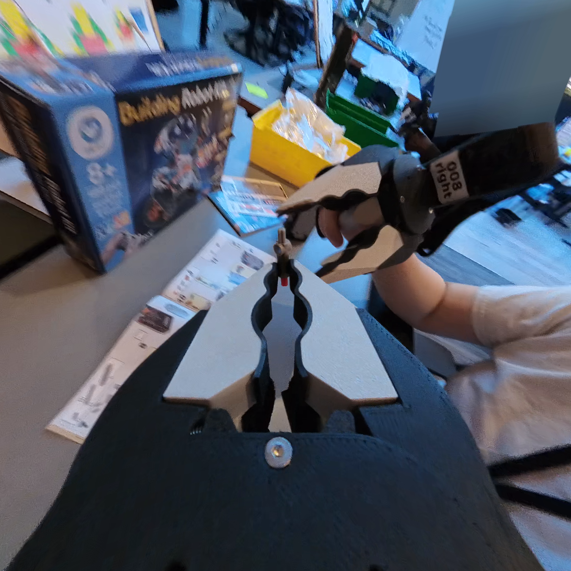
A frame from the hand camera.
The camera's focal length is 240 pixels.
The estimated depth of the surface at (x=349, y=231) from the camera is 9.9 in.
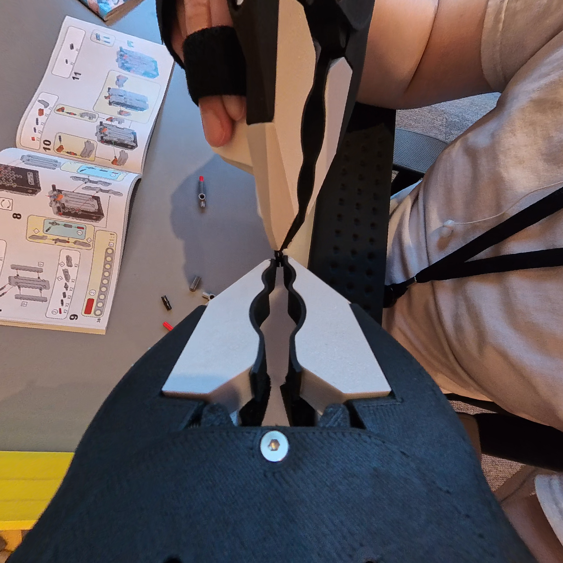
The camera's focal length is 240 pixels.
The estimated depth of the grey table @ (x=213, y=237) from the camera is 11.1 in.
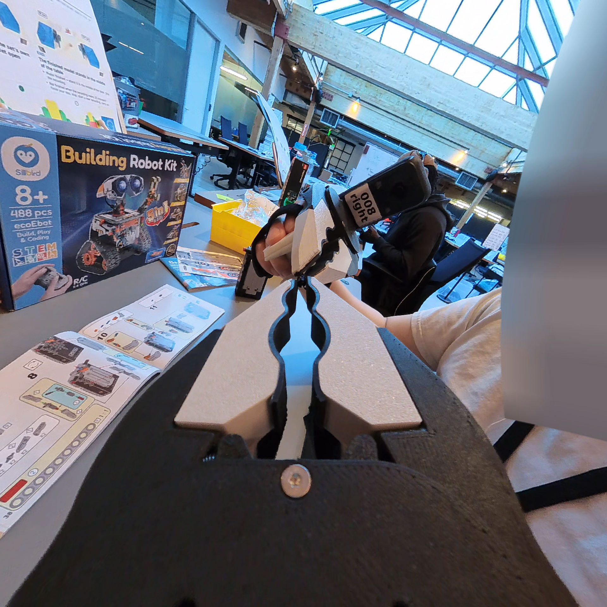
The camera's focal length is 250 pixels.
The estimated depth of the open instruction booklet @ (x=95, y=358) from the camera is 11.9 in.
